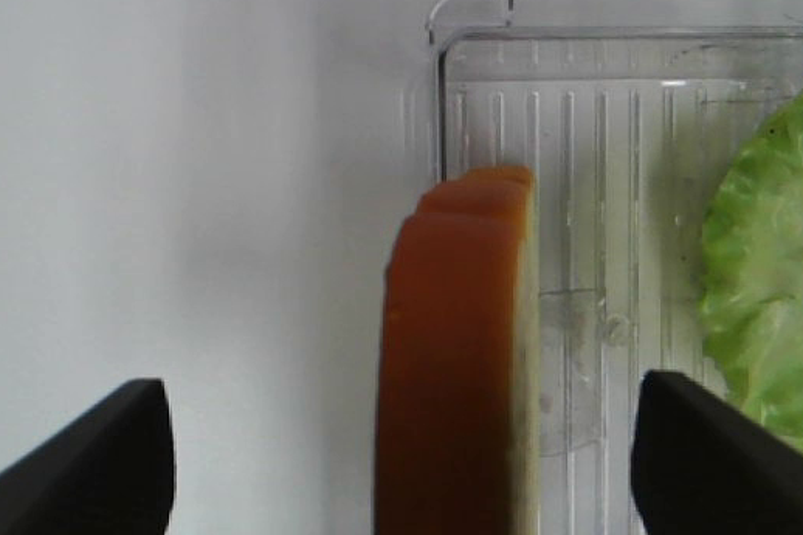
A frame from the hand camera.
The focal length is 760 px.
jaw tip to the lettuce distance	13 centimetres.
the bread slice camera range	10 centimetres.
